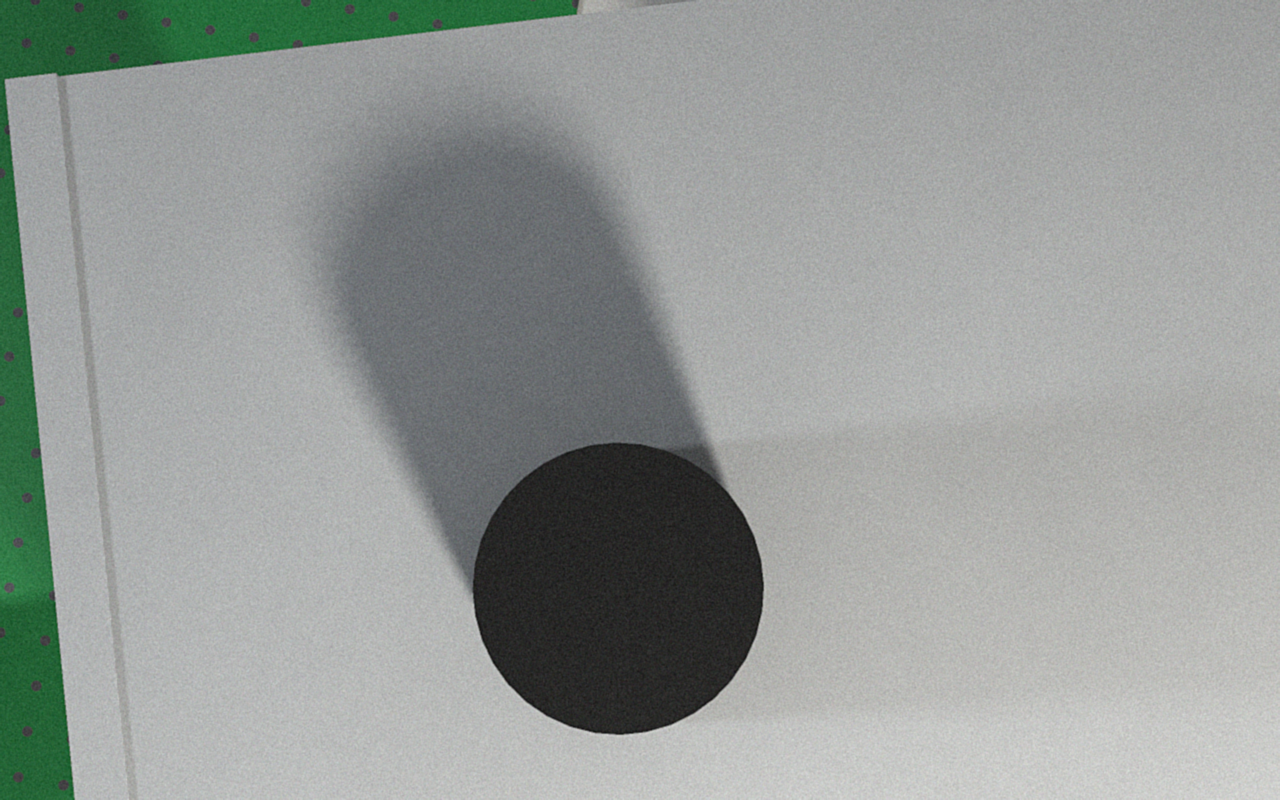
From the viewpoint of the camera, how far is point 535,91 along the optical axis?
0.393 m

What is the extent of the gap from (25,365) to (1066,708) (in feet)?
1.404

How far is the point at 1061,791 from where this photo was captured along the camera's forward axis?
382mm

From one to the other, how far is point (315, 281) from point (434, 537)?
0.162ft

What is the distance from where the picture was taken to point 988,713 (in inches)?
15.09

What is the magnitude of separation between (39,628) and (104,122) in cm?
34.6

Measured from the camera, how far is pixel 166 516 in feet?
1.268

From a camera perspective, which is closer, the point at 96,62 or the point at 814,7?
the point at 814,7

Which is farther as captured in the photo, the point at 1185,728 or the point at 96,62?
the point at 96,62

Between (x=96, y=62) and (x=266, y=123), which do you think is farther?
(x=96, y=62)

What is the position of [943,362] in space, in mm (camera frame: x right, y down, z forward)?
(53, -7, 389)

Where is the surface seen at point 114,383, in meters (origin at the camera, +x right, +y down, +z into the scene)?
(-0.091, -0.003, 0.389)

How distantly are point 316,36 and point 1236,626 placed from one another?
0.424 metres

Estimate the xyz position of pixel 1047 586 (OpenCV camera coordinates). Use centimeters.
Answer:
(7.0, 3.2, 38.5)

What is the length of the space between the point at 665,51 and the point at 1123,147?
0.082 m

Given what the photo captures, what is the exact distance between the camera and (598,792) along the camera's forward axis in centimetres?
38.2

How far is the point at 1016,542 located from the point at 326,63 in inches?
5.77

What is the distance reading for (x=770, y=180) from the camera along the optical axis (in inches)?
15.42

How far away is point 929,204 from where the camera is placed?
0.391 m

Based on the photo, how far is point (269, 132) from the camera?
39.3 centimetres

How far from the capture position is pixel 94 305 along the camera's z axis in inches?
15.35
